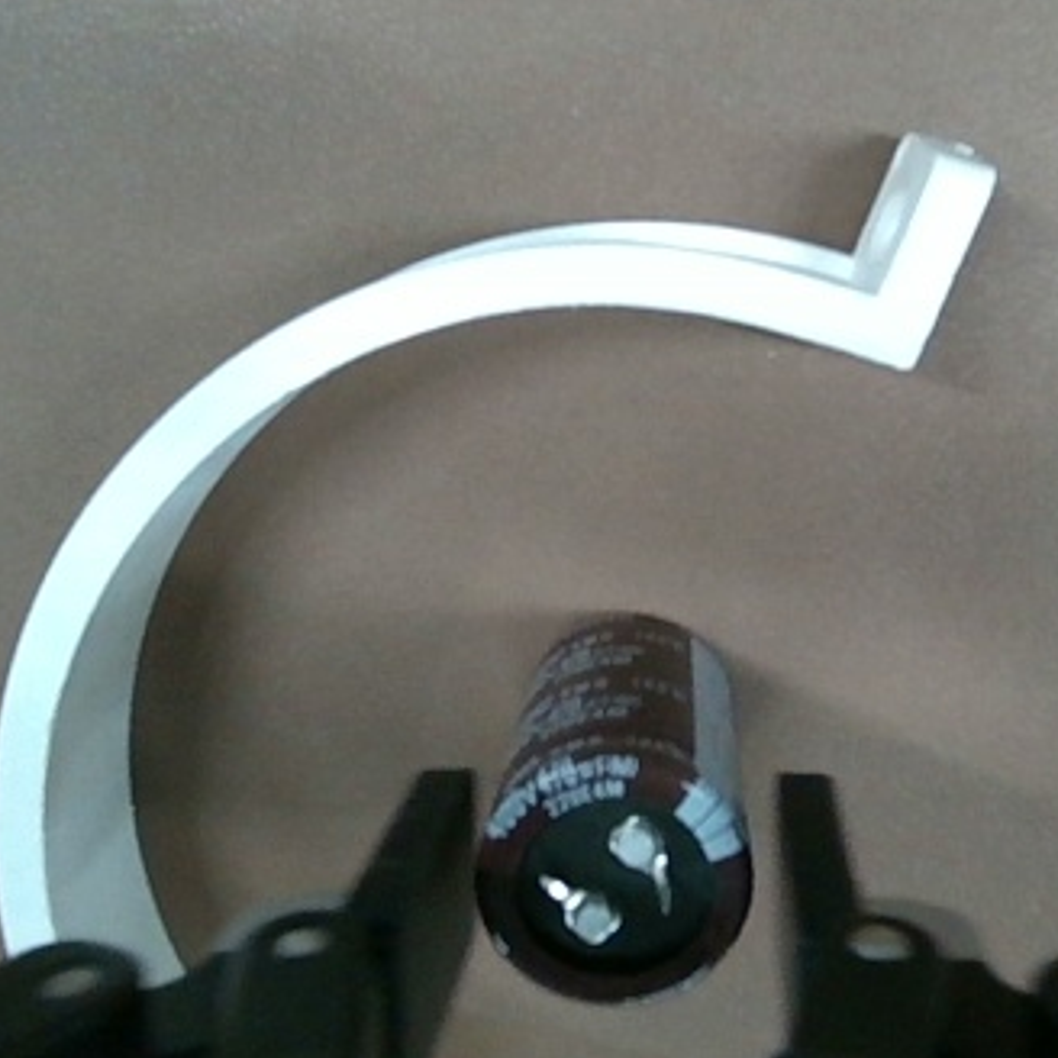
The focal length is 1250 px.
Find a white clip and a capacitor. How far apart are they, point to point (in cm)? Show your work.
White clip: pixel (272, 379), depth ≈ 14.0 cm
Capacitor: pixel (617, 785), depth ≈ 12.9 cm
Difference across the image ≈ 5.8 cm
Depth difference = 14.0 - 12.9 = 1.1 cm
Distance = √(difference across the image² + depth difference²) = √(5.8² + 1.1²) = 5.9 cm
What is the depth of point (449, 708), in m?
0.174
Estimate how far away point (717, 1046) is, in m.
0.185
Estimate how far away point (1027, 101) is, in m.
0.161
